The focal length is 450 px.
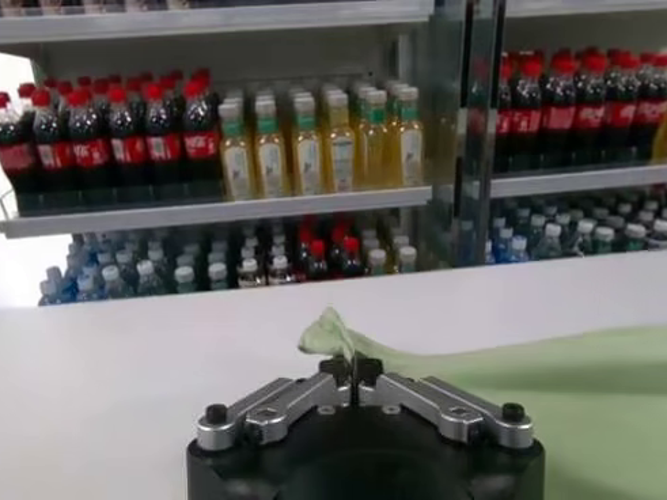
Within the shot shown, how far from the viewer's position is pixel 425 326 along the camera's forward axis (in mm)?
357

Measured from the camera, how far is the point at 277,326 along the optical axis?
0.365 metres

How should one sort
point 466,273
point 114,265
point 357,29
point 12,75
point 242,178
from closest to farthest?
point 466,273 < point 242,178 < point 114,265 < point 357,29 < point 12,75

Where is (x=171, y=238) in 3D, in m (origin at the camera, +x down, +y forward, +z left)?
(-0.029, 1.119, 0.408)

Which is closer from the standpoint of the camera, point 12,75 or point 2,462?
point 2,462

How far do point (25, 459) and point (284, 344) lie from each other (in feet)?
0.576

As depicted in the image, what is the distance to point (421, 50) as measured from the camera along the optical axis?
933 millimetres

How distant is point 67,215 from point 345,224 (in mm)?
605

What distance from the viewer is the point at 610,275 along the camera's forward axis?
42.0 centimetres

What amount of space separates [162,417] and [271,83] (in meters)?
1.013

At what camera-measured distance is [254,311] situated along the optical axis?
0.387 m

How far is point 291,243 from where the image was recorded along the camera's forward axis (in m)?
1.106

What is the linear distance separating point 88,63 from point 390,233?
0.854 metres

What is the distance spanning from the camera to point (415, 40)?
1128 mm

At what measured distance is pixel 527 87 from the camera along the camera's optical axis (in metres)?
0.942

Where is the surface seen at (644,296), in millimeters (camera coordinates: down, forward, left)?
(40, 385, -265)

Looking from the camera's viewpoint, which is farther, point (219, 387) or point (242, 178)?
point (242, 178)
